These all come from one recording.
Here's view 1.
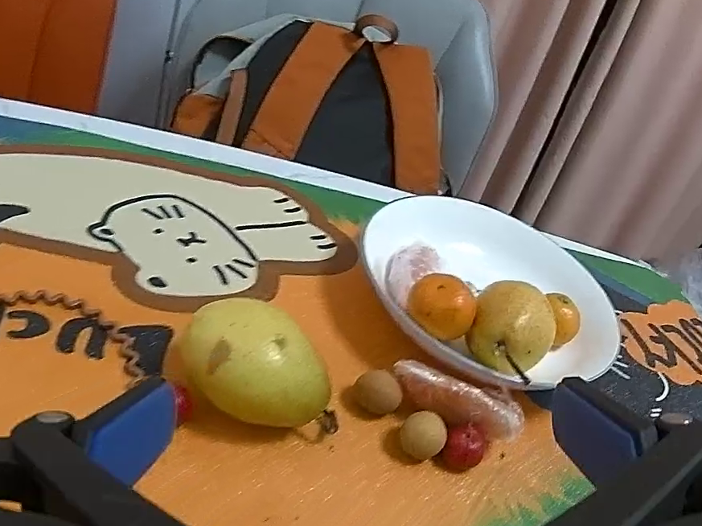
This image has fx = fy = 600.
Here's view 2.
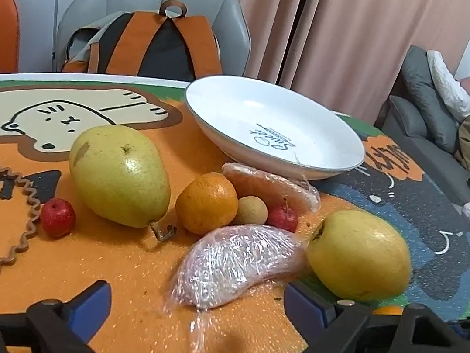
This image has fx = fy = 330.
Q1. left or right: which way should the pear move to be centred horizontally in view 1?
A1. left

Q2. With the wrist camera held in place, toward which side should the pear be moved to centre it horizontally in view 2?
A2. right

